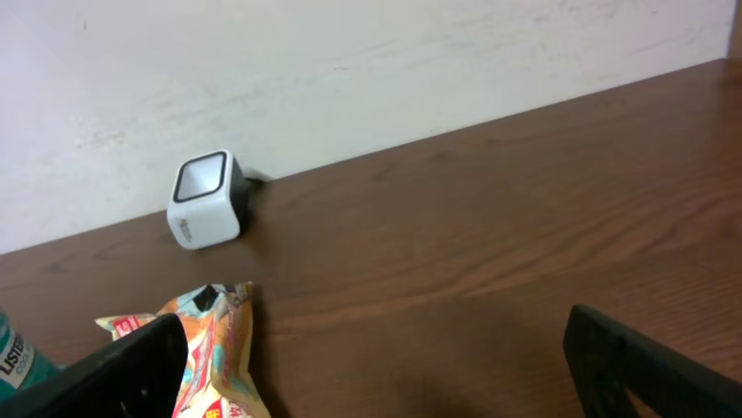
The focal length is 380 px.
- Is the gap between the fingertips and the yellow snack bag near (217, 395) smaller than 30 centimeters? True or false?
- True
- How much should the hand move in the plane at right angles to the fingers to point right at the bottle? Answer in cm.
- Left: 25.3 centimeters, then down: 15.2 centimeters
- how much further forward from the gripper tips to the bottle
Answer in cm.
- 12.9 centimeters
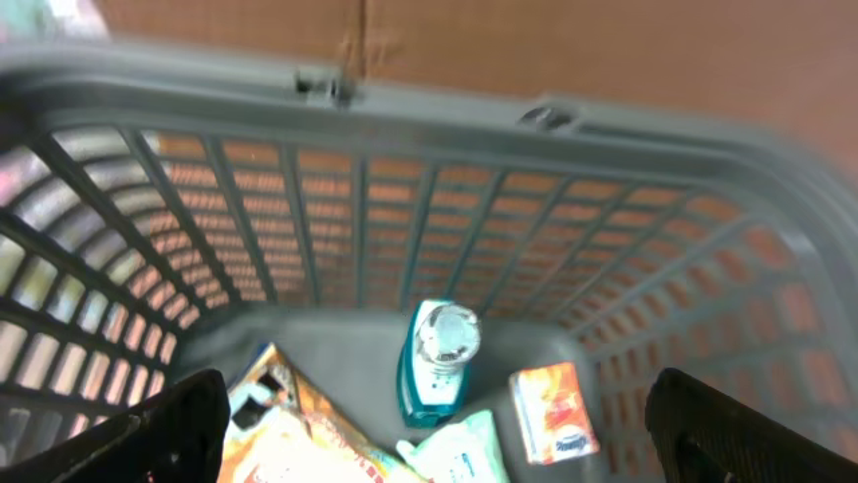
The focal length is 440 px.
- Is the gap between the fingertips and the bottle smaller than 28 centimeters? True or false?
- True
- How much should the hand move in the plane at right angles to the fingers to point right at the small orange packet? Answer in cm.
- Right: 10.3 centimeters, then down: 22.5 centimeters
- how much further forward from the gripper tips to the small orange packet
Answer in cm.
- 17.8 centimeters
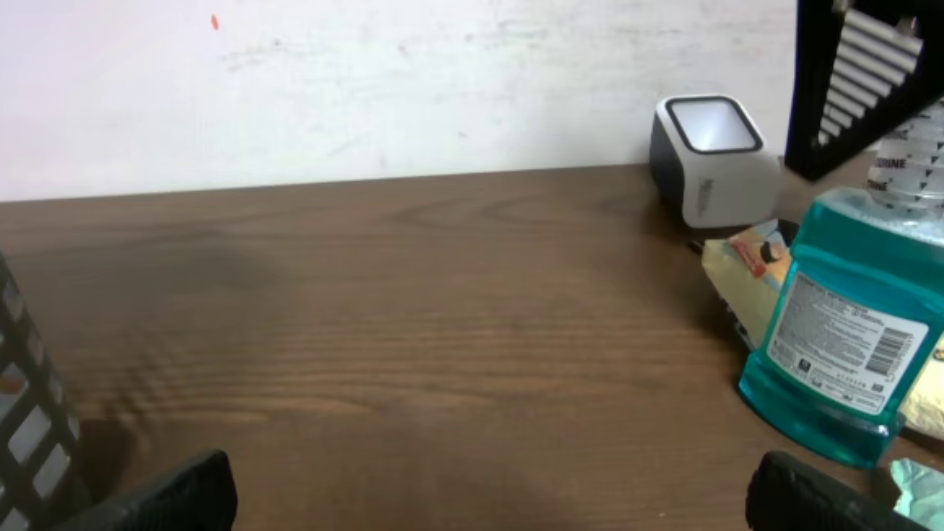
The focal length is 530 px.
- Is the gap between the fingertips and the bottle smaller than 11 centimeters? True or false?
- False
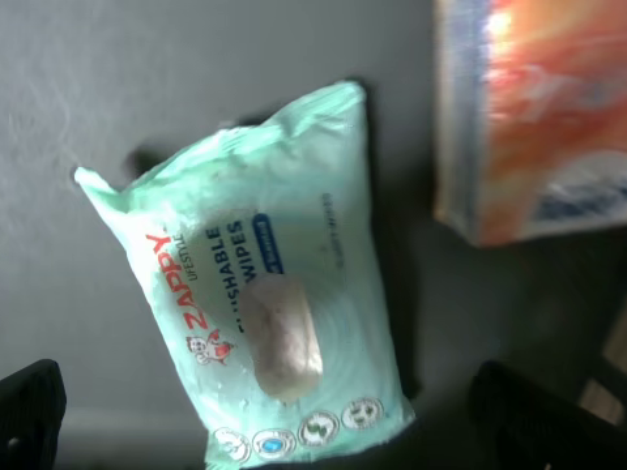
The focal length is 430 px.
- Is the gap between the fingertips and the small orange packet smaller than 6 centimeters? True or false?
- False
